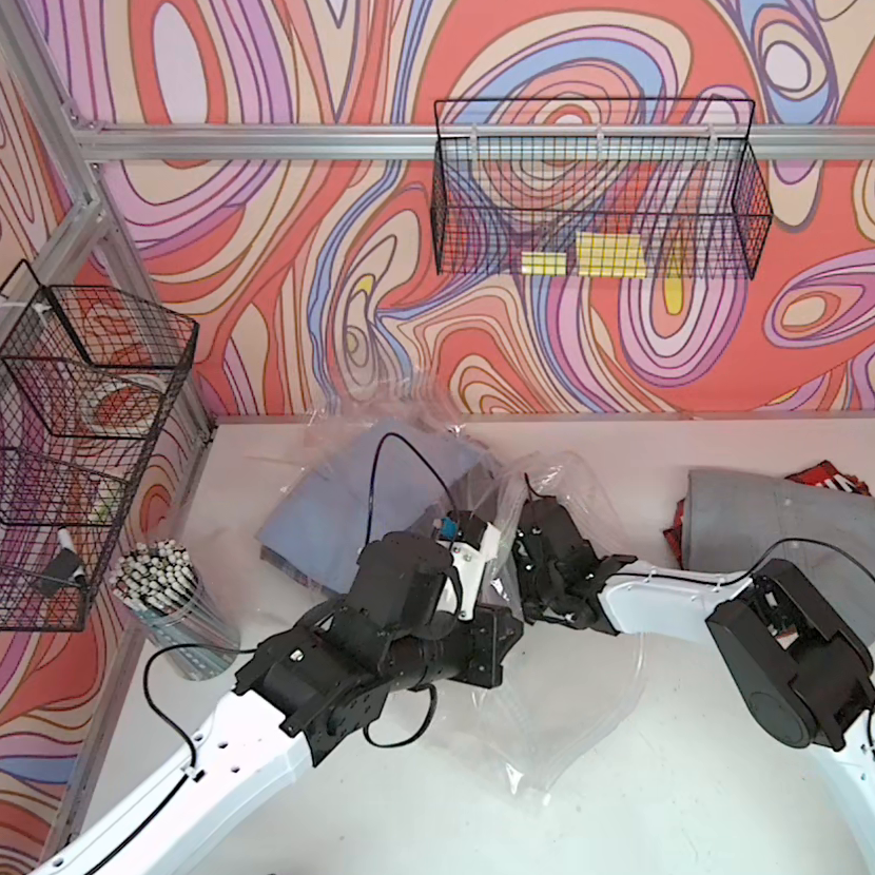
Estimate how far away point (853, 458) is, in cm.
122.3
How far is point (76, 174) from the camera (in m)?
0.916
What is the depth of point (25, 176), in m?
0.851
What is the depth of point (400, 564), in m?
0.548
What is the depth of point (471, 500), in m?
0.984
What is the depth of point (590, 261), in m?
0.848
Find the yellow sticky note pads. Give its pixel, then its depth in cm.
(597, 258), 84.7 cm
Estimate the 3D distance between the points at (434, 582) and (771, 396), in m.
0.854
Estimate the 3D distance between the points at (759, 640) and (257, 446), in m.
0.918
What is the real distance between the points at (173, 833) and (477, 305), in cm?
83.0
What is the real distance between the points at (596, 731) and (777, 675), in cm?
28.5
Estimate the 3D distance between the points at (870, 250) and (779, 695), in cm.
72.7
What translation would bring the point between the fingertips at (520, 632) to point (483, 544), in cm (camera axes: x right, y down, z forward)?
-3.1, -9.0, -6.6
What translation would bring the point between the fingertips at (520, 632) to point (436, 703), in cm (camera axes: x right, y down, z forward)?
-6.9, 4.5, -9.0
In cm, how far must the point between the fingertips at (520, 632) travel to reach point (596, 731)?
16.3
